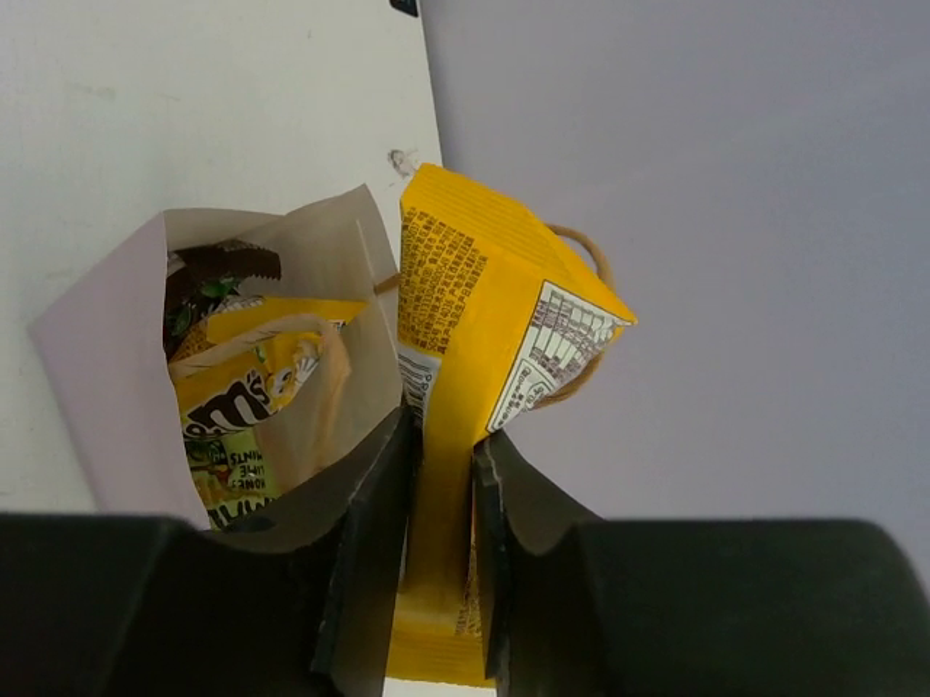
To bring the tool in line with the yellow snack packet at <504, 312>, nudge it right.
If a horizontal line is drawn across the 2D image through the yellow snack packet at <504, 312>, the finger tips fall below it.
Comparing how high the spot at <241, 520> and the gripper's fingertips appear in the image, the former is lower.
